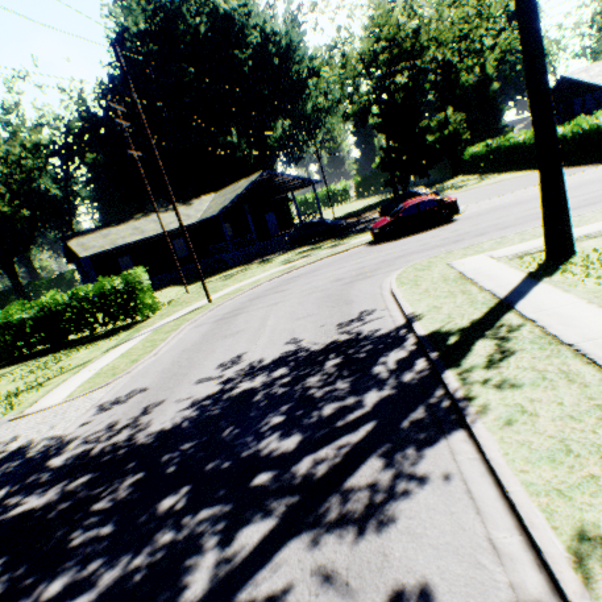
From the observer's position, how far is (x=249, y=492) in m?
5.90

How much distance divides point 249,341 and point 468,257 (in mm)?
8090

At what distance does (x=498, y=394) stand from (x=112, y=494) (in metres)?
6.51

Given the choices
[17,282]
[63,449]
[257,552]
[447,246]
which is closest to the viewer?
[257,552]

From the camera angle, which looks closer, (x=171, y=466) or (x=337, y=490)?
(x=337, y=490)

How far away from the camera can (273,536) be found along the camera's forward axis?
493 cm

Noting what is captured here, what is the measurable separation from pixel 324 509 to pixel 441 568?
1.62 metres

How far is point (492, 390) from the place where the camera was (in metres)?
6.51

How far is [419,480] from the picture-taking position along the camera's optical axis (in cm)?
521

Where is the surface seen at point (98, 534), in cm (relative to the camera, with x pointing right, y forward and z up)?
(-303, 592, -348)

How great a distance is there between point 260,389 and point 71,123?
46.9 meters

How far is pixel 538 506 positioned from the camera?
421 centimetres

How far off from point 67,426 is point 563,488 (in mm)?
10923

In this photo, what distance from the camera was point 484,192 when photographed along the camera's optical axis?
32534 mm

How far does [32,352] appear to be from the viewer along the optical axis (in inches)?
963

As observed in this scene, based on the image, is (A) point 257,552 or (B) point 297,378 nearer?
(A) point 257,552

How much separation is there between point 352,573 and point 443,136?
60853 millimetres

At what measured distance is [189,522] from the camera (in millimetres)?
5620

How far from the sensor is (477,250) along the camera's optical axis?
1546 cm

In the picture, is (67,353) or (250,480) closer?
(250,480)

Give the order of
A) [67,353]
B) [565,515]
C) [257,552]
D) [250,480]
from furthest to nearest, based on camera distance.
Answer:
[67,353] → [250,480] → [257,552] → [565,515]

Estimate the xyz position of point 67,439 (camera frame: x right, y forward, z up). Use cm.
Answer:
(-563, 976, -336)

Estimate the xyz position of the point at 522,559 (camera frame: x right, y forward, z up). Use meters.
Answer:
(2.08, 3.83, -2.44)
